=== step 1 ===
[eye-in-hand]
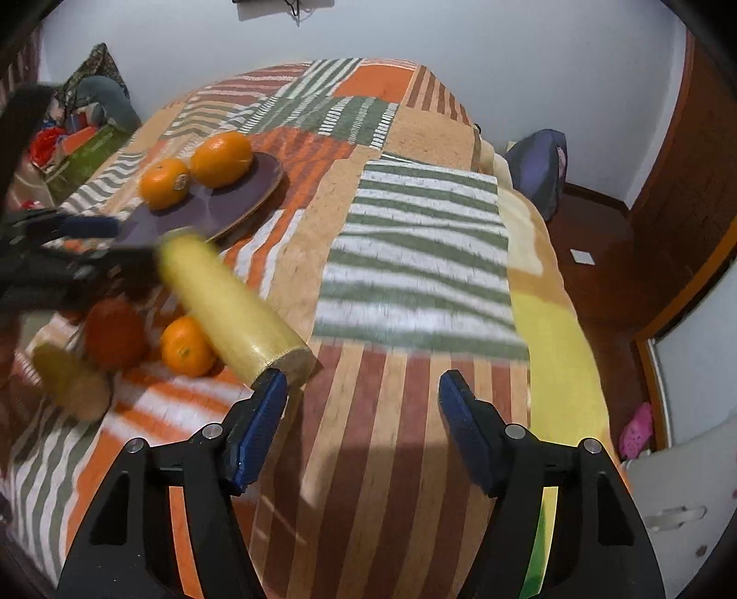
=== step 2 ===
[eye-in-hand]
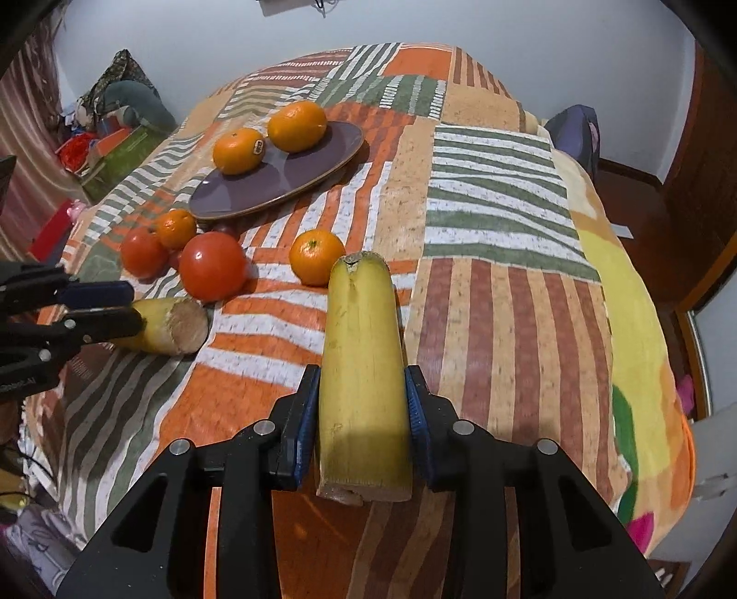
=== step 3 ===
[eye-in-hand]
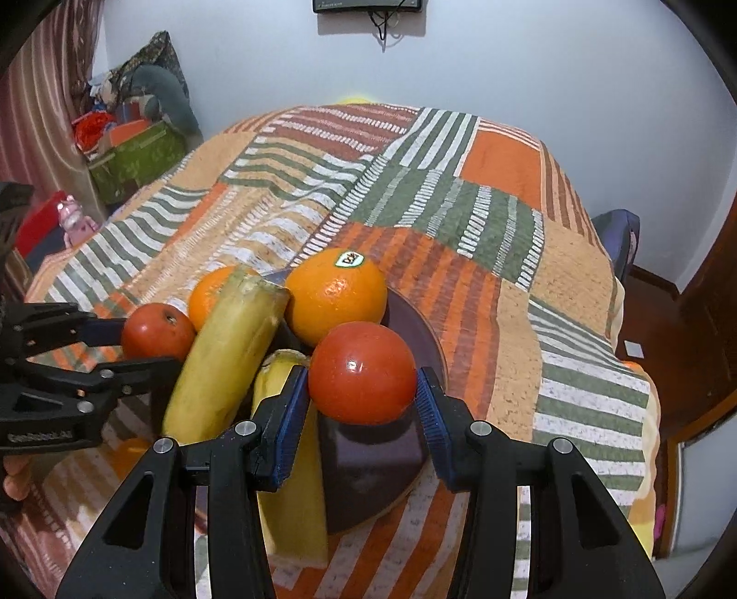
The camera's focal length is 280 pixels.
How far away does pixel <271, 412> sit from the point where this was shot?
3.4 inches.

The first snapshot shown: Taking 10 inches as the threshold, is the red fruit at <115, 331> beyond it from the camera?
No.

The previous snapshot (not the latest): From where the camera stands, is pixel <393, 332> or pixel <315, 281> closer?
Pixel <393, 332>.

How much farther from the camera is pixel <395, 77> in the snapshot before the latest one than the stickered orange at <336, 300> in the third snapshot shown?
7.6 inches.

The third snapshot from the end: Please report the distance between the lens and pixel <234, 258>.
7.2 inches.

